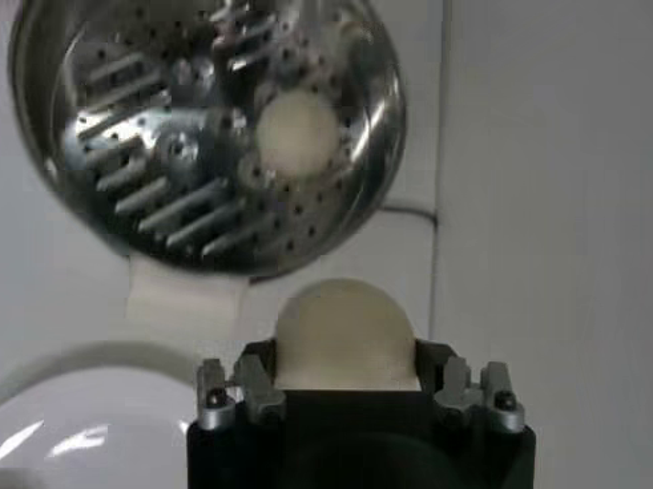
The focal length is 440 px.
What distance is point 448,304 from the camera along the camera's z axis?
0.562m

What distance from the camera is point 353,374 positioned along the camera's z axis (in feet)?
0.704

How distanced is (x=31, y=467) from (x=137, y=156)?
33.9 centimetres

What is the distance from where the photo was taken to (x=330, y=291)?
0.765 ft

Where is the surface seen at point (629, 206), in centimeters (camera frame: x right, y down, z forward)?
(23.7, -2.9, 33.8)

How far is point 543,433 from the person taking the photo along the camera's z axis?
0.381 meters

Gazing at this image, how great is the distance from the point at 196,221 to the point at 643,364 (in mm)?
361

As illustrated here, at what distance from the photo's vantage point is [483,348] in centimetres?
48.0

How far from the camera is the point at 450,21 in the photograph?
2.243 ft

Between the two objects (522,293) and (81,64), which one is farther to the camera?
(522,293)

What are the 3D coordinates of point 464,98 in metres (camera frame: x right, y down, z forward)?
(0.193, -0.203, 0.606)

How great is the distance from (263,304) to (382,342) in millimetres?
332

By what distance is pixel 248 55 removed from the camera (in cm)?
38.4

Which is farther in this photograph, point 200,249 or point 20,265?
point 20,265

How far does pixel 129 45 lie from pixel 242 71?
0.306 ft

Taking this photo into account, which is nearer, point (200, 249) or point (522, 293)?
point (200, 249)

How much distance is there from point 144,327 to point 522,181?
44.7 cm

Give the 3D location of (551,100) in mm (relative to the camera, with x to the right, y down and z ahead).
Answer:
(228, -146, 440)

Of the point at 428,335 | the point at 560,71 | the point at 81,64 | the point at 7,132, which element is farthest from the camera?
the point at 428,335

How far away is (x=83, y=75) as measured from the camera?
1.140ft

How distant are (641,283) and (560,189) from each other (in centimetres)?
12.2

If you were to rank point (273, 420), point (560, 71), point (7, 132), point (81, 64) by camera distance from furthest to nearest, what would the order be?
point (7, 132) → point (560, 71) → point (81, 64) → point (273, 420)

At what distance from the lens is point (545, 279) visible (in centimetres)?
40.9
